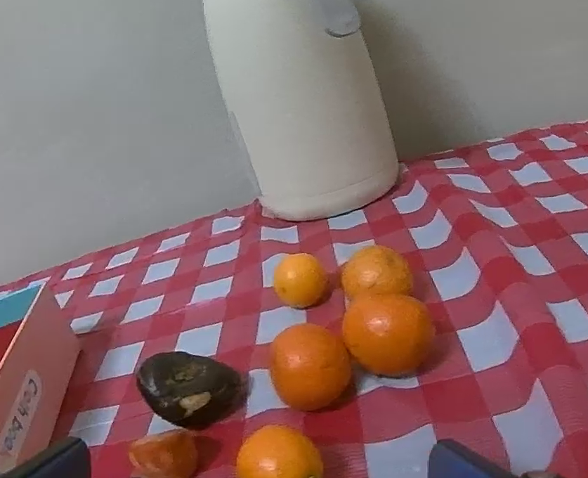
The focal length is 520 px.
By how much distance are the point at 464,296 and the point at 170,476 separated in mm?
180

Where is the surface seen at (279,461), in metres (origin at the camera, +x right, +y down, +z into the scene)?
(-0.005, 0.080, 0.177)

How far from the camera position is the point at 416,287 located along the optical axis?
0.303 metres

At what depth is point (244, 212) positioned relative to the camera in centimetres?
49.8

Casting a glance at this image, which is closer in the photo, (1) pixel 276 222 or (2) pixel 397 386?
(2) pixel 397 386

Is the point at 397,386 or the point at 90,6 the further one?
the point at 90,6

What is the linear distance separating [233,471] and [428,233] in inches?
8.52

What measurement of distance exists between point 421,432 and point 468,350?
0.056 metres

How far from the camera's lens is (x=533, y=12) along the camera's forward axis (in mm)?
479

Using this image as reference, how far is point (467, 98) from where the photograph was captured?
1.703 feet

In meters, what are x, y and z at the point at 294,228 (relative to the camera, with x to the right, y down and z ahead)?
(0.000, -0.008, 0.433)

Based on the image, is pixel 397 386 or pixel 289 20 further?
pixel 289 20

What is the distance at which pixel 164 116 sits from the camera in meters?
0.533

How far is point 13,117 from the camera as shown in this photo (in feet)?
1.733

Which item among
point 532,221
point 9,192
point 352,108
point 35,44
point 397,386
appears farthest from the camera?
point 9,192

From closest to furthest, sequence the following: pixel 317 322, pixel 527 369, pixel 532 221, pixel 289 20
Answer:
pixel 527 369 < pixel 317 322 < pixel 532 221 < pixel 289 20

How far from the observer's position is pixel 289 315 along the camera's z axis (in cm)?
31.6

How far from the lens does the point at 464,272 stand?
0.966 ft

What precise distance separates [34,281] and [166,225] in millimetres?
161

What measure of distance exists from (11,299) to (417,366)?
0.917 feet

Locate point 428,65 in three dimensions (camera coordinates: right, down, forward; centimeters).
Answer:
(13.8, -18.1, 50.8)

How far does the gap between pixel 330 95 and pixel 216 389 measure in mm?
249

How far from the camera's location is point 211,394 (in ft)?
0.770
